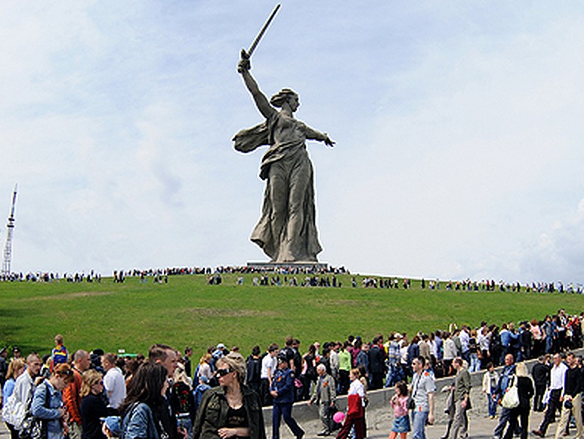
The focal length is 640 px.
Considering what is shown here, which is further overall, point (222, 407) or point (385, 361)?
point (385, 361)

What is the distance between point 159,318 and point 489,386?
1853cm

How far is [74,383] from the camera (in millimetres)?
7606

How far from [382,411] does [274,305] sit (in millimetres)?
18155

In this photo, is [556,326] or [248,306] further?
[248,306]

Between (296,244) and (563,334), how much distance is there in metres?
30.0

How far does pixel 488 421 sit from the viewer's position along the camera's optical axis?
16376 mm

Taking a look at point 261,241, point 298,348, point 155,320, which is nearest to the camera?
point 298,348

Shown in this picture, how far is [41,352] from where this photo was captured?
2618cm

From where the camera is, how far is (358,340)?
18085 millimetres

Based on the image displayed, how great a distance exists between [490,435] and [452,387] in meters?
2.25

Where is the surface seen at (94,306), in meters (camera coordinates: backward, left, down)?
(-35.71, 11.06, 4.86)

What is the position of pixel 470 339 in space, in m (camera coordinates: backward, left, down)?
(-21.27, -5.97, 4.02)

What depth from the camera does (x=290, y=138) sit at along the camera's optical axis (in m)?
51.9

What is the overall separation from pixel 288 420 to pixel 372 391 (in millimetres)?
4705

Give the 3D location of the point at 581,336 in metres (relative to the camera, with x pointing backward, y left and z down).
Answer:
(-26.40, -12.03, 4.86)

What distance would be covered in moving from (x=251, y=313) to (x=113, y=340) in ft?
24.9

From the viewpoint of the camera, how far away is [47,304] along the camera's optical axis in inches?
1491

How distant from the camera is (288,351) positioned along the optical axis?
50.2 ft

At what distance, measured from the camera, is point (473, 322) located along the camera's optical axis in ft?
104

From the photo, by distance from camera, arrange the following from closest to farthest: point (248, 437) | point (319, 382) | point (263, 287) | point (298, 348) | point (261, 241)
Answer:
point (248, 437), point (319, 382), point (298, 348), point (263, 287), point (261, 241)

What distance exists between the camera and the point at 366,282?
153 feet

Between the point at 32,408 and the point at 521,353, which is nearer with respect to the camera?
the point at 32,408
